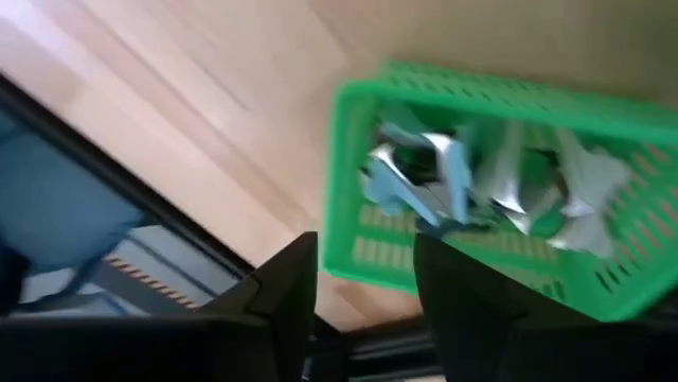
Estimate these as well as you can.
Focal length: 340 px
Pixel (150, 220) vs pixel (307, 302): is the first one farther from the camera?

Yes.

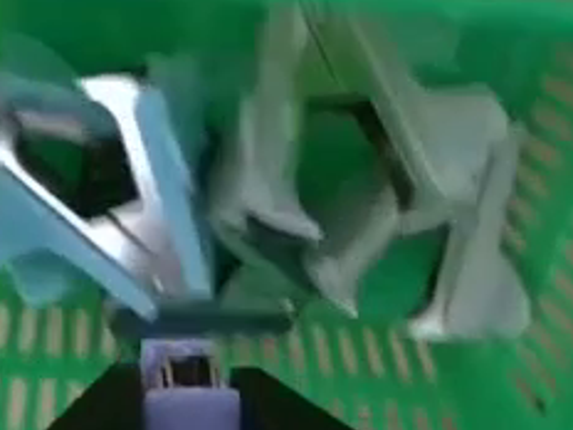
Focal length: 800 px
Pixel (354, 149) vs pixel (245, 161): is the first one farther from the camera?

Yes.

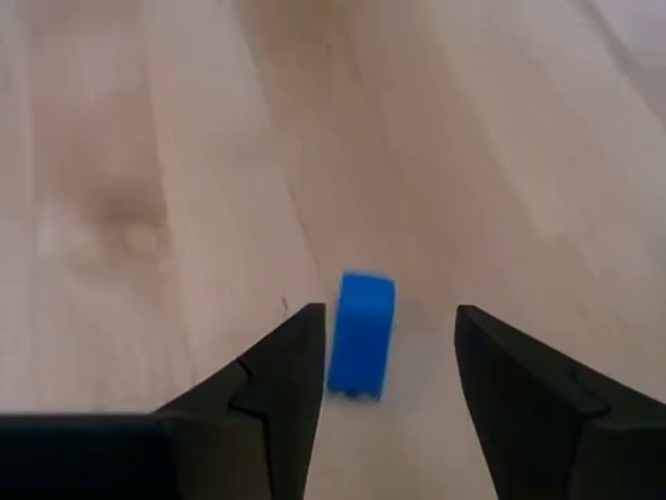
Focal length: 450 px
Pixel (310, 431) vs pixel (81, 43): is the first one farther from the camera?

No.

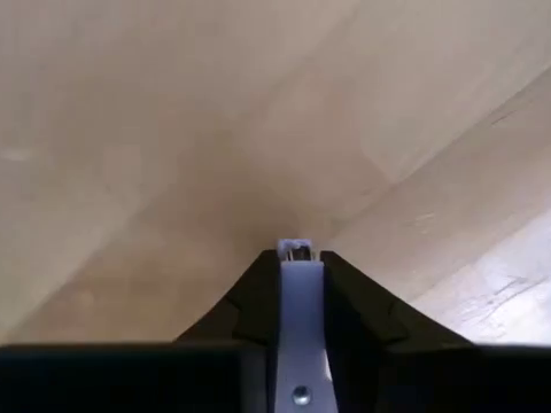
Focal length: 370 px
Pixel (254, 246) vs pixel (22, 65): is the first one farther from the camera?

Yes.

